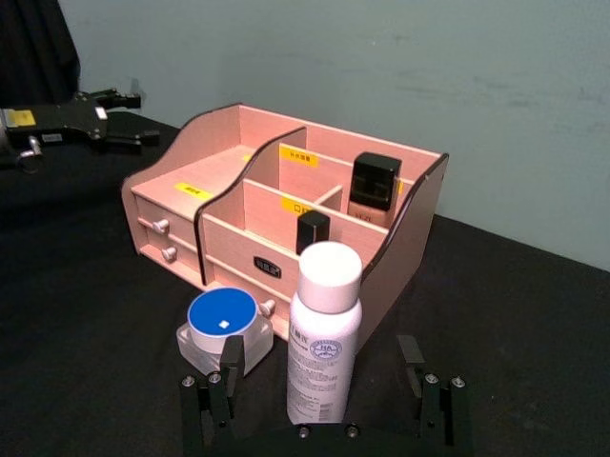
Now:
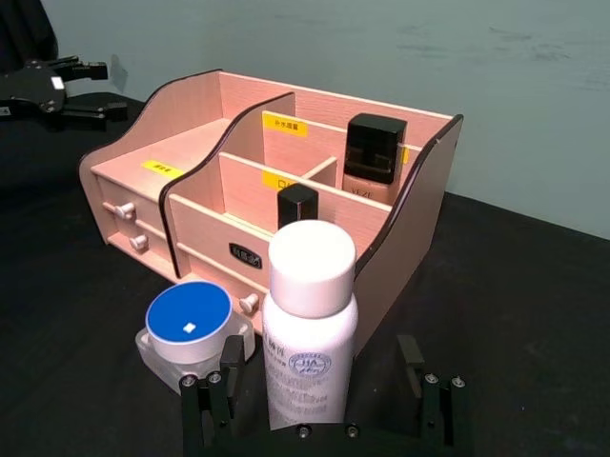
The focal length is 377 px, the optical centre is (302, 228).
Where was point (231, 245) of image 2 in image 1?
[255, 258]
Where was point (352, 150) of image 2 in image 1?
[356, 181]
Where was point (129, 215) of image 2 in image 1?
[163, 230]
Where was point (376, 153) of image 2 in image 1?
[375, 182]
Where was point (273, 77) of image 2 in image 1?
[285, 111]
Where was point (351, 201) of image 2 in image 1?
[355, 224]
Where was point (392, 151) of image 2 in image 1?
[389, 184]
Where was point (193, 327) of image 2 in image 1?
[226, 323]
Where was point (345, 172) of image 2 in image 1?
[350, 200]
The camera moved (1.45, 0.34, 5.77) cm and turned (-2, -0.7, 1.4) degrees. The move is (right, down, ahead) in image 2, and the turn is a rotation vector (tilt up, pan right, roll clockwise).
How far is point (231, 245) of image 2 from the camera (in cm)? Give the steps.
Same point in image 1: (255, 258)
Lens distortion: small
Corrected for the turn = (255, 258) rotated by (2, 0.7, -1.4) degrees = (260, 246)
Parallax in x = 260 − 231 = 29 px
Pixels from centre = 260 − 302 = -42 px
Depth = (focal length × move right − pixels from centre × move ahead) ÷ parallax = (377 × 1.45 − (-42) × 5.77) ÷ 29 = (546.65 − (-242.34)) ÷ 29 = 788.99 ÷ 29 = 27.2 cm
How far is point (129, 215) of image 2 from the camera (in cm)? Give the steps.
Same point in image 1: (163, 230)
Lens distortion: small
Corrected for the turn = (163, 230) rotated by (2, 0.7, -1.4) degrees = (168, 220)
Parallax in x = 168 − 129 = 39 px
Pixels from centre = 168 − 302 = -134 px
Depth = (focal length × move right − pixels from centre × move ahead) ÷ parallax = (377 × 1.45 − (-134) × 5.77) ÷ 39 = (546.65 − (-773.18)) ÷ 39 = 1319.83 ÷ 39 = 33.8 cm
